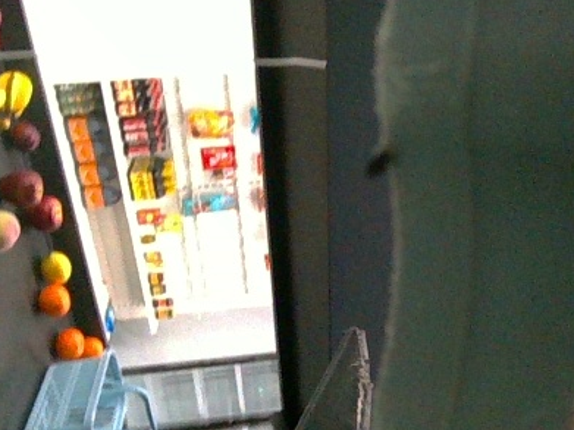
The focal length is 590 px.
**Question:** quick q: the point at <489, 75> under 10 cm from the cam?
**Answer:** Yes

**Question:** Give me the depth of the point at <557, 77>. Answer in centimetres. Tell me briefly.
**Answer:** It's 5.2 cm away.

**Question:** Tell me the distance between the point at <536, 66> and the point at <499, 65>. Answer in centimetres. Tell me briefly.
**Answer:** Somewhere around 0.3 cm.

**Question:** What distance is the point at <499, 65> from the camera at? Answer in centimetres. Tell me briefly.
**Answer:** Roughly 5.5 cm.

